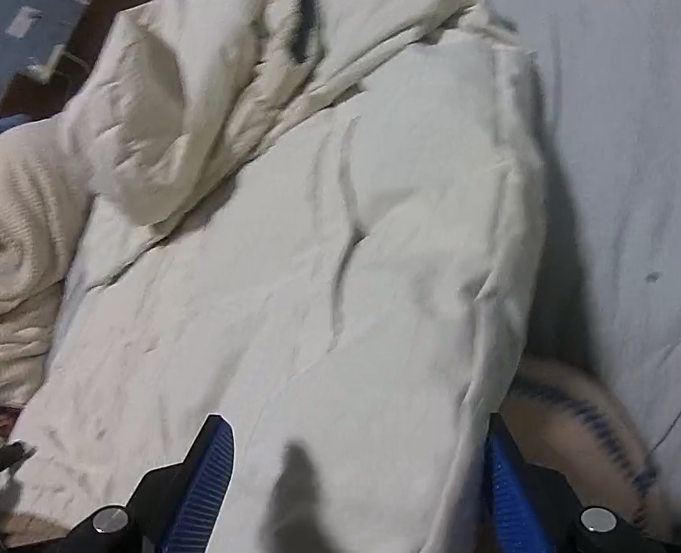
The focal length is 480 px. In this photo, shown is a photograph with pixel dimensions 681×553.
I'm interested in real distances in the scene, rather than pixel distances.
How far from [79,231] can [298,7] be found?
85.5 centimetres

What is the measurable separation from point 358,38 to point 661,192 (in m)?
0.187

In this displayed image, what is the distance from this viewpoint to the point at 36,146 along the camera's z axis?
900 mm

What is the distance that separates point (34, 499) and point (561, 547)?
47.7cm

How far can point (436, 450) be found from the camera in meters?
0.109

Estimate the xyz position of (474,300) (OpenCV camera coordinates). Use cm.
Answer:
(3.7, 0.6, 12.9)

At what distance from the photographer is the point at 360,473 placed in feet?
0.387

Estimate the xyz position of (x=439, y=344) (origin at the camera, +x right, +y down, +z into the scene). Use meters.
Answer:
(0.026, 0.018, 0.126)

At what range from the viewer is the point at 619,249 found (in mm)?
155

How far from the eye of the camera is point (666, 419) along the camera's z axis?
0.124 m

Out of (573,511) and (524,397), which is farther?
(524,397)

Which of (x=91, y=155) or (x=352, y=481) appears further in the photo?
(x=91, y=155)

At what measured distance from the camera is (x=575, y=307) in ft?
0.533

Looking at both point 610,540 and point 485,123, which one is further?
point 485,123

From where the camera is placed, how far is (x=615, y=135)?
171 millimetres

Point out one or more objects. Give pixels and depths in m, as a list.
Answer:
- short dark strip (306, 13): 0.298 m

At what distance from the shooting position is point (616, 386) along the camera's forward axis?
0.141 metres

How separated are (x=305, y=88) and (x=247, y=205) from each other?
0.281 ft
